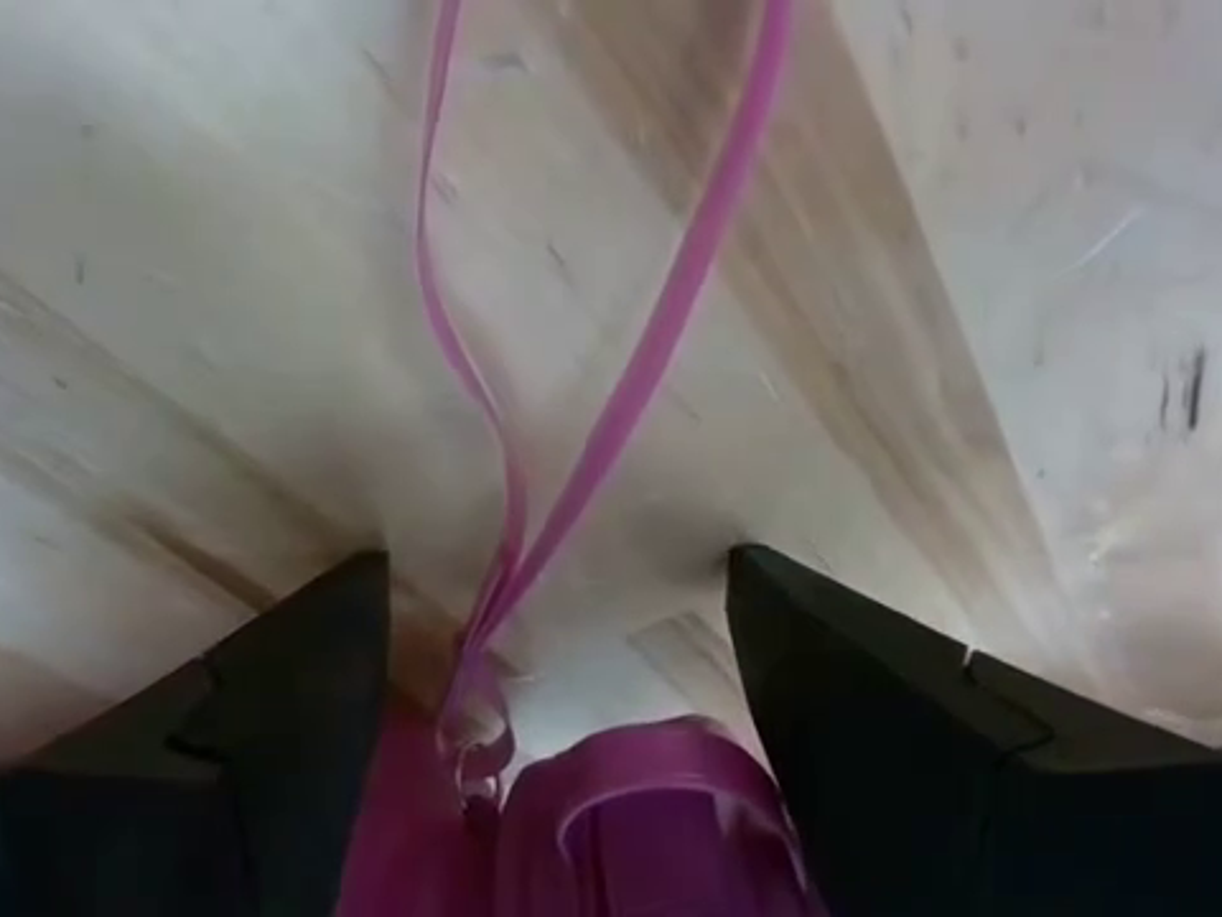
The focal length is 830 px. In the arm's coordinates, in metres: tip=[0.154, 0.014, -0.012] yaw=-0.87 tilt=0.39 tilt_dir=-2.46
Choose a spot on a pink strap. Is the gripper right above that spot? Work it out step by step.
Pink strap: at (523, 559)
Spot straight below the gripper: (579, 577)
Gap right in the picture ≈ -0.007 m
Gap up in the picture ≈ 0.004 m
Picture right, in the arm's axes = (cos(yaw), sin(yaw)) = (cos(-0.87), sin(-0.87)) = (0.645, -0.764)
Picture up, in the arm's axes = (-sin(yaw), cos(yaw)) = (0.764, 0.645)
Move = gap right × picture right + gap up × picture up = -0.007 × (0.645, -0.764) + 0.004 × (0.764, 0.645) = (-0.001, 0.008) m
New position = tip + move = (0.154, 0.014) + (-0.001, 0.008) = (0.153, 0.022) m
Length of the move = √((-0.001)² + 0.008²) = 0.008 m
Lined up (within 0.02 m)? 0.008 < 0.02, so yes
